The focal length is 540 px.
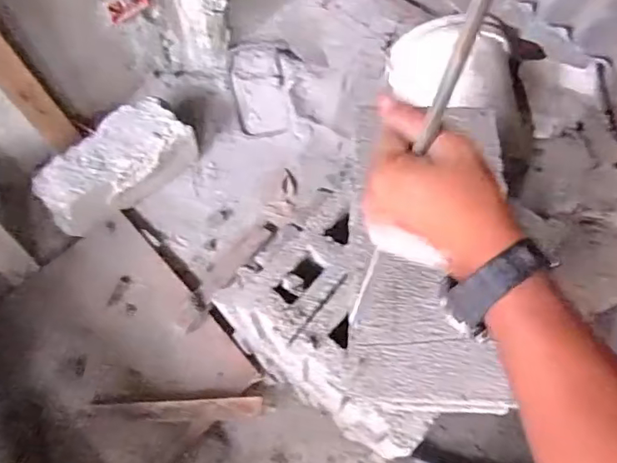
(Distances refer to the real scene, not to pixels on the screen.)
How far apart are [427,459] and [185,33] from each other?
4.004ft

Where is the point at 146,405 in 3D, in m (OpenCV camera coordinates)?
(-0.367, 0.395, 1.227)

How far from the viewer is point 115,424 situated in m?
1.212

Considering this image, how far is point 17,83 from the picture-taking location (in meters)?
1.150

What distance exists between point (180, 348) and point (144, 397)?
132mm

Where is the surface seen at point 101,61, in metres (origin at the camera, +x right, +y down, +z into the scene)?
(-0.520, -0.427, 1.360)

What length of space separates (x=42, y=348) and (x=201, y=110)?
0.727 m

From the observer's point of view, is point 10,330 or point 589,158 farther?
point 589,158

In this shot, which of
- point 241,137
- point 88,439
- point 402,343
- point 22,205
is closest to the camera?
point 402,343

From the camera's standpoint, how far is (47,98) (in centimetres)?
121.9

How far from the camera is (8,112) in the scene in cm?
126.5

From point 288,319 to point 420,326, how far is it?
7.37 inches

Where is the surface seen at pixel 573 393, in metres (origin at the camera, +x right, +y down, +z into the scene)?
(0.148, 0.090, 0.302)

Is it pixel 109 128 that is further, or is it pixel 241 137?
pixel 241 137

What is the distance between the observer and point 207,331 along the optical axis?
4.153 ft

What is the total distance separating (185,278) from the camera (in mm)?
1314

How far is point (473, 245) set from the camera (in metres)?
0.350

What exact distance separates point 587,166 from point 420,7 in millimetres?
635

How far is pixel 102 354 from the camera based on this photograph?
1.241m

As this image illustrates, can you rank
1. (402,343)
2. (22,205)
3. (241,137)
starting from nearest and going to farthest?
(402,343) → (22,205) → (241,137)

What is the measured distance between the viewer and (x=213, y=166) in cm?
146.2

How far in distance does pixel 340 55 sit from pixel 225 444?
1.099 metres

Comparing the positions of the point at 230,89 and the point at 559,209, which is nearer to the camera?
the point at 559,209
